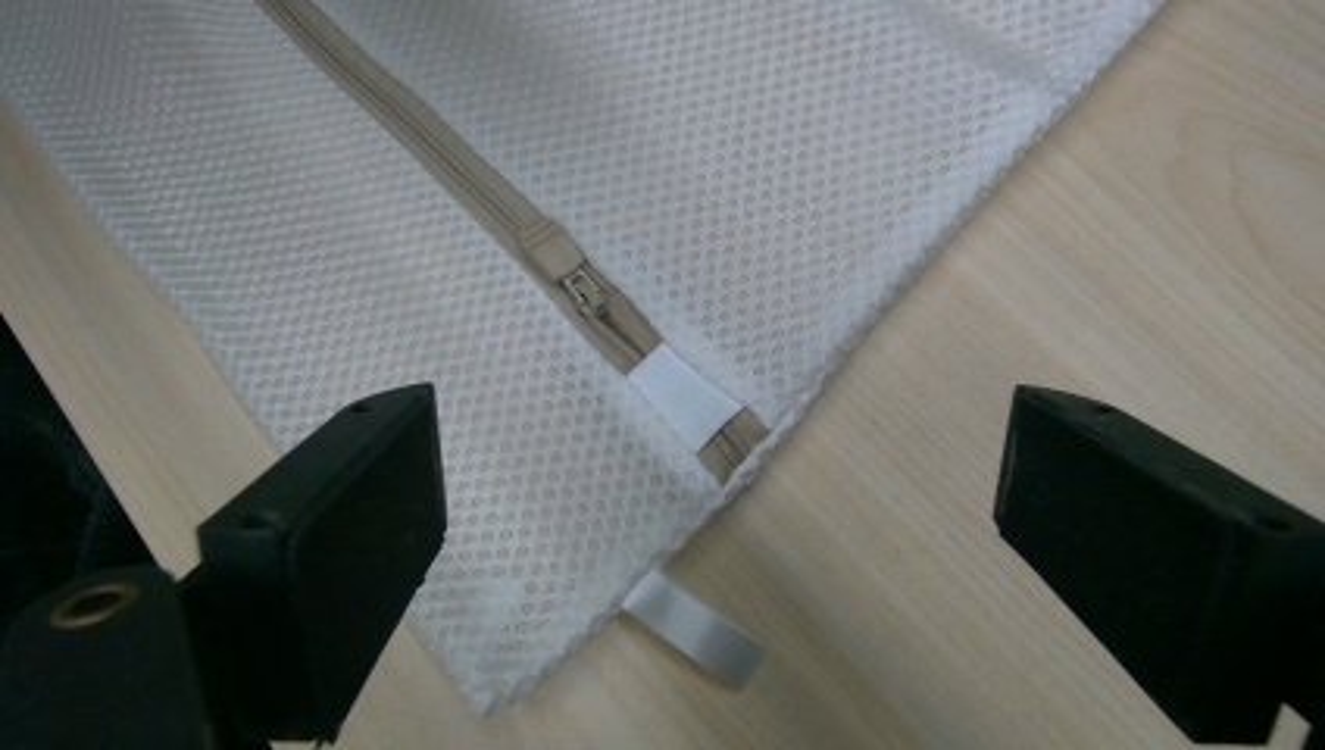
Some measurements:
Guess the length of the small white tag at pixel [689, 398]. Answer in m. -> roughly 0.024 m
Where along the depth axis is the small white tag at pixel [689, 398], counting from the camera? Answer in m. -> roughly 0.161 m
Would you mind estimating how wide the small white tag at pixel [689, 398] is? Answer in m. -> roughly 0.013 m
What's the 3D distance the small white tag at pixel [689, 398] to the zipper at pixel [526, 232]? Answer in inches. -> roughly 2.4 in
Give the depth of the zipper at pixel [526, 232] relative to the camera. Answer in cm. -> roughly 17.5 cm
